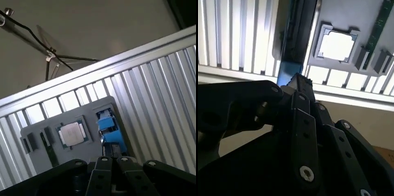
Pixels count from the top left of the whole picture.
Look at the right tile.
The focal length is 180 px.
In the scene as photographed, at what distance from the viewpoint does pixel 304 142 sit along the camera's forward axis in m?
0.076

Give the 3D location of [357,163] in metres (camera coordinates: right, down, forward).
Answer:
(0.026, 0.028, 0.078)

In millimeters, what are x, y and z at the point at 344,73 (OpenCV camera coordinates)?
(91, -46, 345)

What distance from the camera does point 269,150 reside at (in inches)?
2.88

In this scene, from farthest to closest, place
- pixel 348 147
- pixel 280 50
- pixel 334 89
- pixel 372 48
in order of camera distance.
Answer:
1. pixel 334 89
2. pixel 280 50
3. pixel 372 48
4. pixel 348 147

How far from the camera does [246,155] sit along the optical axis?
67 millimetres

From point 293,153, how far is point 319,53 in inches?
10.08

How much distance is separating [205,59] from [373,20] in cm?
29.4

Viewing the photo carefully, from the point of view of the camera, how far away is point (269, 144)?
7.6 centimetres

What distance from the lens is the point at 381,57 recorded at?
1.019 feet

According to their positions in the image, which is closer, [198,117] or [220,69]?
[198,117]

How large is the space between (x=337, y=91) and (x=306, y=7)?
24.5 centimetres

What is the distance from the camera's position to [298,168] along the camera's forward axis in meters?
0.063

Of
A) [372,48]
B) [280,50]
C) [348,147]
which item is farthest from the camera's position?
[280,50]

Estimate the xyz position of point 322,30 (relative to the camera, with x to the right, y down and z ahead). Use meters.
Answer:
(0.041, -0.107, 0.285)

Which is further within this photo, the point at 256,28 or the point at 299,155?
the point at 256,28

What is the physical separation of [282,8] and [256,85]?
222 millimetres

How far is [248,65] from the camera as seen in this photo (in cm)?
33.3

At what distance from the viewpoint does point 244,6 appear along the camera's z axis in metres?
0.279

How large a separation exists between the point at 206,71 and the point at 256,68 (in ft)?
0.311

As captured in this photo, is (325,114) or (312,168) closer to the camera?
(312,168)

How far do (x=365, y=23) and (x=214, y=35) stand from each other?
0.249m

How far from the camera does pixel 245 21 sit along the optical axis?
29.2cm
